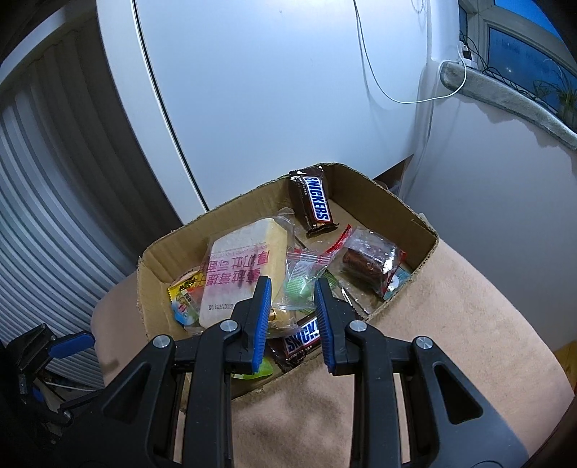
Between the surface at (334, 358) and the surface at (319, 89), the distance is 347mm.
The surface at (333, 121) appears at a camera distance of 351mm.
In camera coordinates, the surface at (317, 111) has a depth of 319mm.
